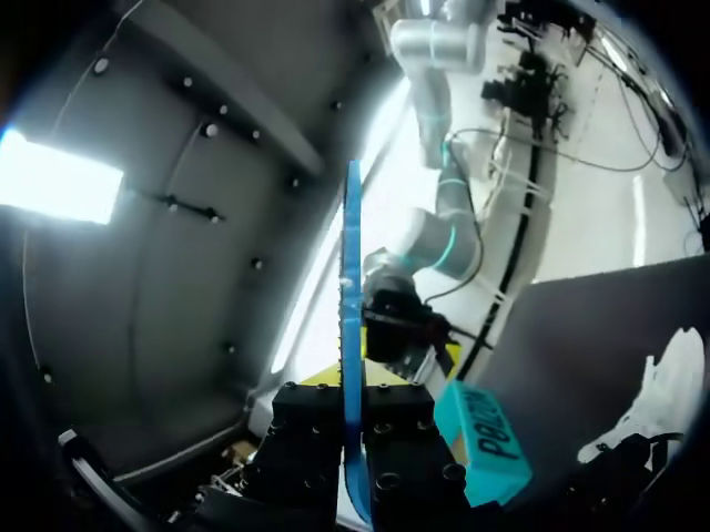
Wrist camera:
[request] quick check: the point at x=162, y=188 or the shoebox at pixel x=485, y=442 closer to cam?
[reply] shoebox at pixel x=485, y=442
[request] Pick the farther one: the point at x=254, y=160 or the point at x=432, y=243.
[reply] point at x=254, y=160
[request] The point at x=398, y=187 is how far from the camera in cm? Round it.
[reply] 321
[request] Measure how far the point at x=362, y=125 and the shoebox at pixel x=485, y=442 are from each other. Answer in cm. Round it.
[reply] 370
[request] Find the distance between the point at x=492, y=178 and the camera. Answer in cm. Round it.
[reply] 246
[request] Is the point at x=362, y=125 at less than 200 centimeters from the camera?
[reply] no
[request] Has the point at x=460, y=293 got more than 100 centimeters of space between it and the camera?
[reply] yes
